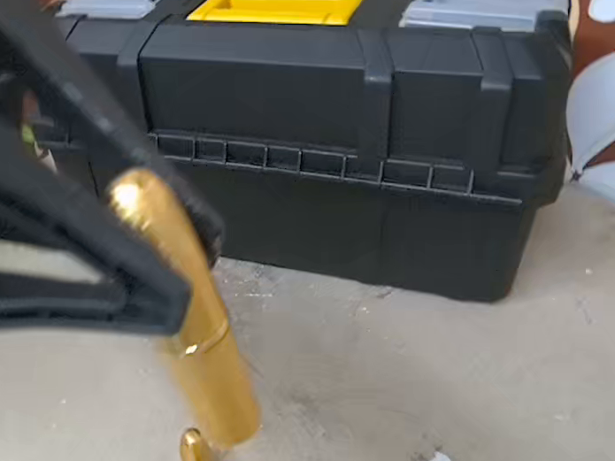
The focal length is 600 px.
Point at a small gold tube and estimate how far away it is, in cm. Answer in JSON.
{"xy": [203, 352], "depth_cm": 14.4}
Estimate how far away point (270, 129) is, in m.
0.427
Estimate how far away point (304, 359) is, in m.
0.437
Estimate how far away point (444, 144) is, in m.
0.385
